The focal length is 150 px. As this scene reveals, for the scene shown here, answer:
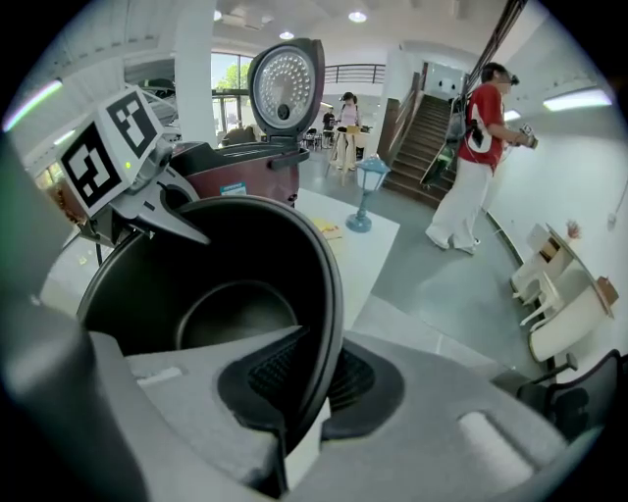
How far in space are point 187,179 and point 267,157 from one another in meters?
0.139

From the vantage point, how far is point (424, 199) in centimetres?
190.6

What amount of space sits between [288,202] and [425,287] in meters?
1.133

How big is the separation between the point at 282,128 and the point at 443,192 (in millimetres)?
2619

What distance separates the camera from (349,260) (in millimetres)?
311

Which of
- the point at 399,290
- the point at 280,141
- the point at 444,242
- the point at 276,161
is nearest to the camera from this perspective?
the point at 276,161

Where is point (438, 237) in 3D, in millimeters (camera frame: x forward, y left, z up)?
(1212, -1209, 146)

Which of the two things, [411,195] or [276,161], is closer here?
[276,161]

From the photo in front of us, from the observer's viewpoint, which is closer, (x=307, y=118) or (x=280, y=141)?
(x=307, y=118)

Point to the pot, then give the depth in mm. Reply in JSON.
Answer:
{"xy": [217, 295], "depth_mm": 179}

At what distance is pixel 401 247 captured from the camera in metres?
1.231

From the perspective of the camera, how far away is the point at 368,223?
1.252 feet

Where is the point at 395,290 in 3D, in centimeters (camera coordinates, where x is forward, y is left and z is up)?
(93.9, -55.9, -26.6)

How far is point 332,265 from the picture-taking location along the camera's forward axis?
104mm

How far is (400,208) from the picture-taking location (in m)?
1.737

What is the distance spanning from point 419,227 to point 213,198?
1.844 m

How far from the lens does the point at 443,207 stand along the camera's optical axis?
1070 mm

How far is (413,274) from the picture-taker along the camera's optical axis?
103.1 cm
